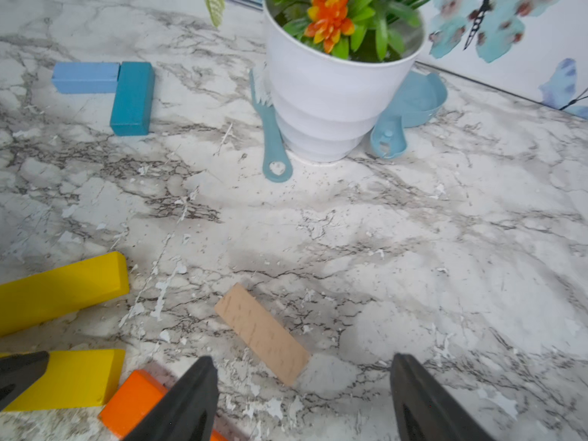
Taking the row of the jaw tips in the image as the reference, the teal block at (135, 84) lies above it.
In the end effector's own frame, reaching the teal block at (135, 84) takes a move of 17.3cm to the left, 9.3cm up and 23.7cm forward.
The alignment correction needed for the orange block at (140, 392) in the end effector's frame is 10.0cm to the left and 7.1cm down.
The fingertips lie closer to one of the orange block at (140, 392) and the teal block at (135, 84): the orange block.
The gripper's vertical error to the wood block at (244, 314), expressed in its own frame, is 5.1cm down.
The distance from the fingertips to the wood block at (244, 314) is 10.2cm.
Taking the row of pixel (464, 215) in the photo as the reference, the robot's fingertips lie below it.
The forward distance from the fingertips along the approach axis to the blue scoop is 31.5cm.
